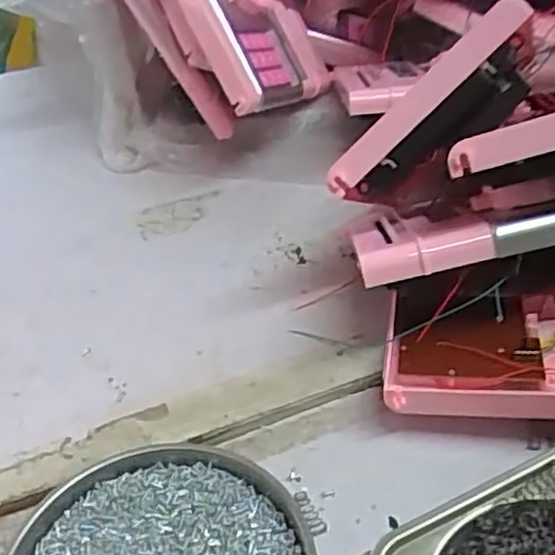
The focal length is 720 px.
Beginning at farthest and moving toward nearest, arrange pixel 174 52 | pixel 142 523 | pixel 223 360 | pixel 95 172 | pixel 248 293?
1. pixel 95 172
2. pixel 174 52
3. pixel 248 293
4. pixel 223 360
5. pixel 142 523

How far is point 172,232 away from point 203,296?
3.45 inches

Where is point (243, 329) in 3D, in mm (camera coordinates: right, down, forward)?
(-21, 32, 444)

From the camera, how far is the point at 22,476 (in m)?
0.365

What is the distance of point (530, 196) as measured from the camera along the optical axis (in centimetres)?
37.3

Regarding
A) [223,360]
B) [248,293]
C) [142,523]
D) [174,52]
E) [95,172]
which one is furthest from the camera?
[95,172]

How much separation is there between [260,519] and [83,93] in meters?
0.560

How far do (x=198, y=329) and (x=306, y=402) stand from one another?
9.0 cm

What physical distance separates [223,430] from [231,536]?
6.8cm

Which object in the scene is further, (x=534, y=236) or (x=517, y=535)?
(x=534, y=236)

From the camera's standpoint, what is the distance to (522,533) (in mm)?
293

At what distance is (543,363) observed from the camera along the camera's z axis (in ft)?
1.207

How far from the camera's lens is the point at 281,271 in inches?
19.31

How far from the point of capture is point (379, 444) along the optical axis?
379 mm

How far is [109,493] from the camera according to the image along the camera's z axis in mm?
346

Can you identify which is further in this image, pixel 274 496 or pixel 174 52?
pixel 174 52

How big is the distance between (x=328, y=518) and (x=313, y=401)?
72mm

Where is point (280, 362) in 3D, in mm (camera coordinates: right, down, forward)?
(1, 50, 416)

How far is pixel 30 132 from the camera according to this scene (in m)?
0.695

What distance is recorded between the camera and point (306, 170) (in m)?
0.590

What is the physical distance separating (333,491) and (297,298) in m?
0.143

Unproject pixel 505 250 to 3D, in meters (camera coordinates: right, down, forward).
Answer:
(0.115, -0.013, 0.364)

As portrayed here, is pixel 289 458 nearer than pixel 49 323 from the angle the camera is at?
Yes
